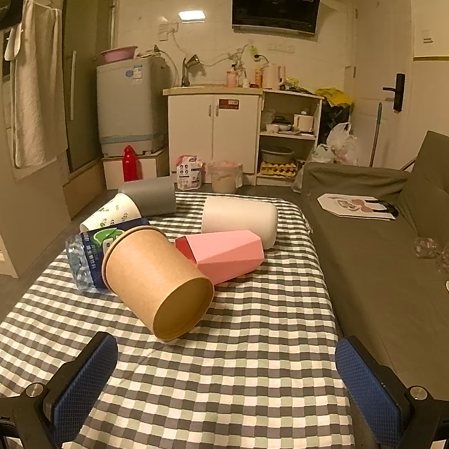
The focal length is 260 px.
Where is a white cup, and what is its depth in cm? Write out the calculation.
Pixel: (240, 220)
Edge pixels: (203, 209), (277, 228)
Span in pixels = sqrt((277 - 203)**2 + (228 - 209)**2) = 76 px
Real span ~ 10.3 cm
Depth = focal length * real span / span in pixels = 260 * 10.3 / 76 = 35.2 cm
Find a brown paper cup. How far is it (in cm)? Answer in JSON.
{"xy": [155, 281], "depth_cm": 21.5}
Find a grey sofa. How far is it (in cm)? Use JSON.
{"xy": [440, 250], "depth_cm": 71.3}
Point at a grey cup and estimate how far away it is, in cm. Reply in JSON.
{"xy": [149, 195], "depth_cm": 43.3}
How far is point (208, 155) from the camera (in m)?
1.956
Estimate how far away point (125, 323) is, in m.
0.260
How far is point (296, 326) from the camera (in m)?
0.264
